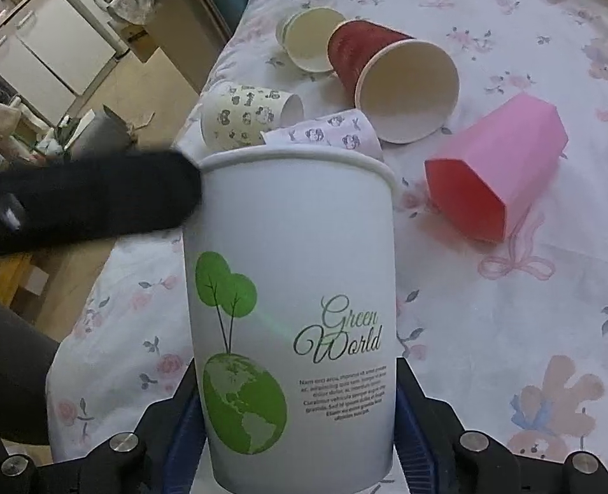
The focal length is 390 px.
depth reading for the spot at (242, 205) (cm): 8.3
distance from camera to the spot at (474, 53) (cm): 32.7
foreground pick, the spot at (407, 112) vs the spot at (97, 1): spot at (407, 112)
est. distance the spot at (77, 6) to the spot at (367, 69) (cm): 274.8
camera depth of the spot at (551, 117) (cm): 21.1
